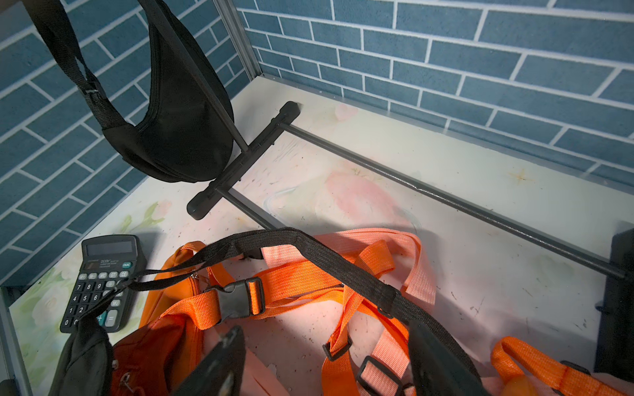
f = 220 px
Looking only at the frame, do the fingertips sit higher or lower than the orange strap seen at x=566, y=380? Higher
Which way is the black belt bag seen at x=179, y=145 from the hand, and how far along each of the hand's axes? 24.4 centimeters left, then 0.4 centimeters up, then 31.8 centimeters forward
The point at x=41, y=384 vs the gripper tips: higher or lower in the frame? Lower
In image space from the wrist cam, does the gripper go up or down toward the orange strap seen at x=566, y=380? Down
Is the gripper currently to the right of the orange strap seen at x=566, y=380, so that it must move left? No
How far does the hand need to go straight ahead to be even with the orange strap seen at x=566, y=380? 5.5 centimeters
